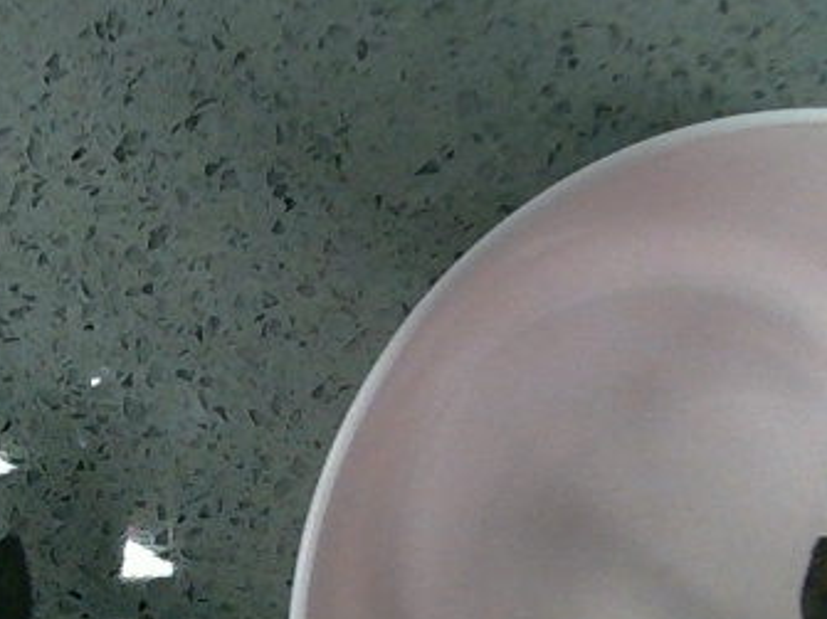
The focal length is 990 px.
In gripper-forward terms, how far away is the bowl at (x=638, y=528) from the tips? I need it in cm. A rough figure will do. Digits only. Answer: 4
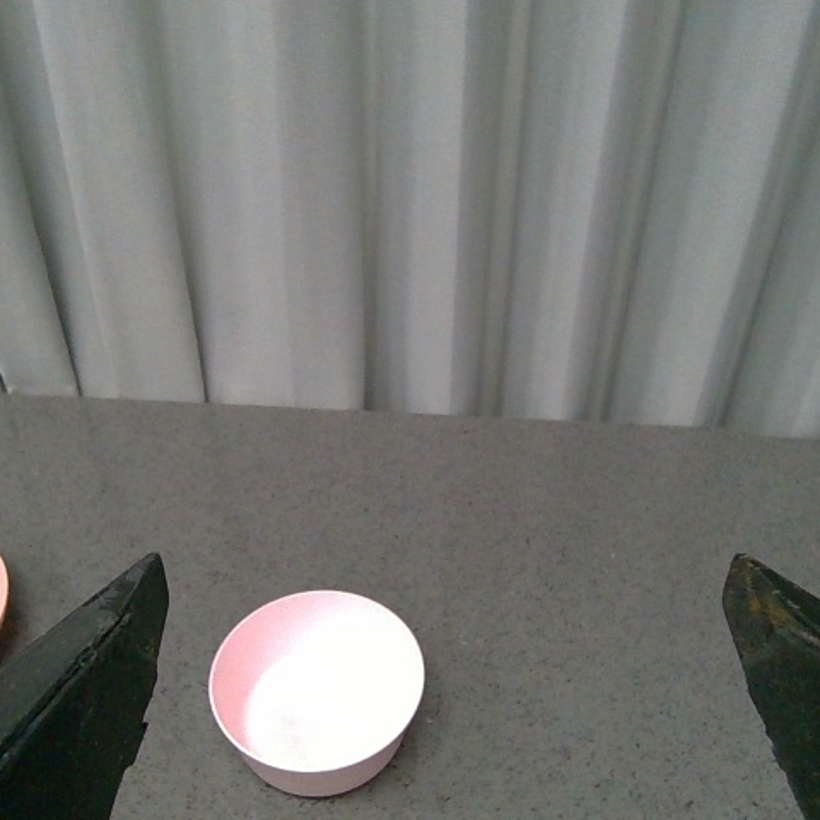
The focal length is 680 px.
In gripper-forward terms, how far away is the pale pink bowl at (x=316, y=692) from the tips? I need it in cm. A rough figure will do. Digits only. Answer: 21
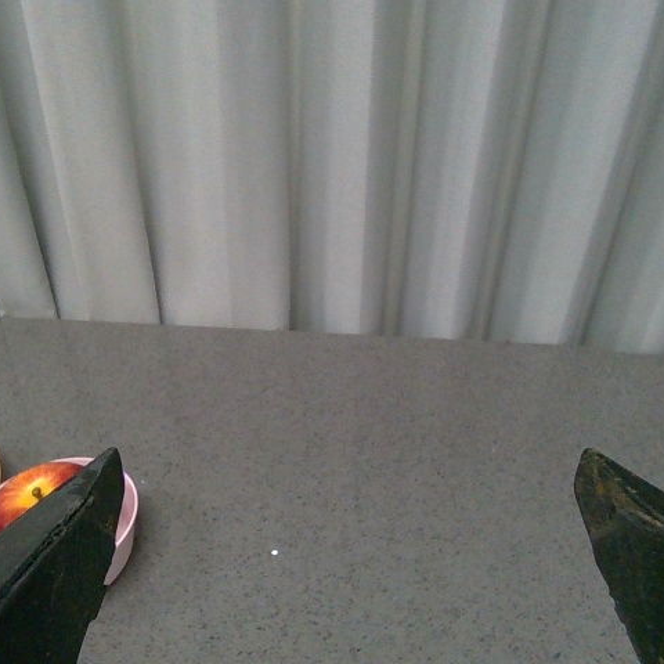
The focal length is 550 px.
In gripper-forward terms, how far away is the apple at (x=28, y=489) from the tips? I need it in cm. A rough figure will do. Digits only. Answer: 21
